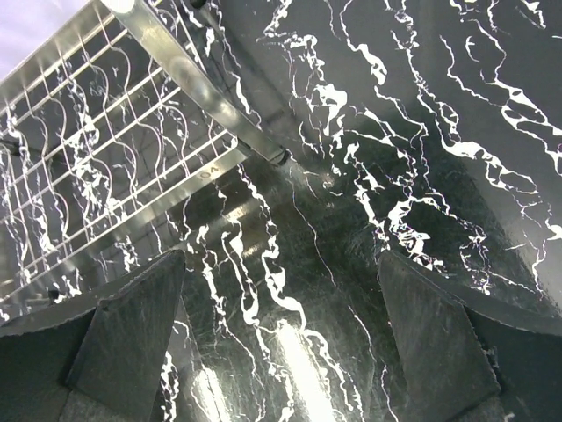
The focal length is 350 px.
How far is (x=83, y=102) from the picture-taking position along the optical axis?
1.658 ft

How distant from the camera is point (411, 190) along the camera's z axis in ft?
1.06

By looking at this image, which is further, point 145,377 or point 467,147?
point 467,147

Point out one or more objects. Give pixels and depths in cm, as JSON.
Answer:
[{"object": "grid", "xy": [105, 158], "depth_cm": 47.3}]

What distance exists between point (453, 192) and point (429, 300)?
24.2 cm

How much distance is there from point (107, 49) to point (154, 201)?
0.26 metres

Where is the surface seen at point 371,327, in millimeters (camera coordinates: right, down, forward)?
(81, 104, 318)

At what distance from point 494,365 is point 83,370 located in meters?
0.09

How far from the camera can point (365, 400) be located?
311mm

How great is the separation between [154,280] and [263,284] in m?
0.25

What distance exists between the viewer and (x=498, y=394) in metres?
0.07

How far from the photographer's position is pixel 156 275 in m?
0.12

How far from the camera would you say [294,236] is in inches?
14.09

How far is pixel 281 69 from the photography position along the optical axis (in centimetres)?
39.1

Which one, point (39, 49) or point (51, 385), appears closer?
point (51, 385)

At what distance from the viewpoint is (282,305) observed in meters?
0.35

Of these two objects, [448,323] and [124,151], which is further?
[124,151]

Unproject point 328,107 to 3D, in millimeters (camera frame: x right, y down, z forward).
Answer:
(47, -113, 364)
